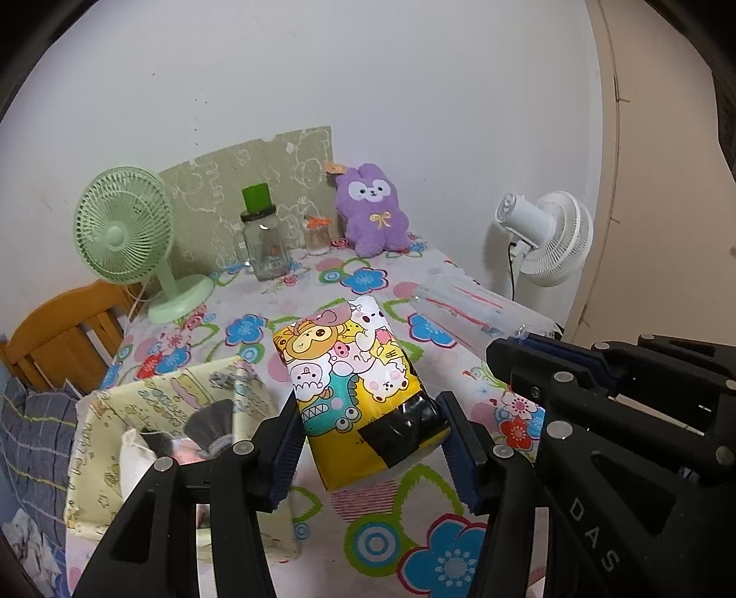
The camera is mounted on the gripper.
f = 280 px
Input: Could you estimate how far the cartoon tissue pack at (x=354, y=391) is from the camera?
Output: The cartoon tissue pack at (x=354, y=391) has a depth from the camera of 10.3 centimeters.
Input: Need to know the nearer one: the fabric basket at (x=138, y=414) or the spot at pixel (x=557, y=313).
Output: Measured from the camera, the closer of the fabric basket at (x=138, y=414) and the spot at pixel (x=557, y=313) is the fabric basket at (x=138, y=414).
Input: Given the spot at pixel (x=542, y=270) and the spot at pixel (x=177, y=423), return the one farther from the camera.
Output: In this photo, of the spot at pixel (x=542, y=270) and the spot at pixel (x=177, y=423), the more distant one is the spot at pixel (x=542, y=270).
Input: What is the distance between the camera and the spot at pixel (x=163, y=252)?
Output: The scene depth at the spot at pixel (x=163, y=252) is 39.0 centimeters.
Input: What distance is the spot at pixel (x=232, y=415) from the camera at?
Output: From the look of it, the spot at pixel (x=232, y=415) is 21.1 centimeters from the camera.
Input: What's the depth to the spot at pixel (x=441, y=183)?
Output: The distance between the lens and the spot at pixel (x=441, y=183) is 68.3 centimeters.
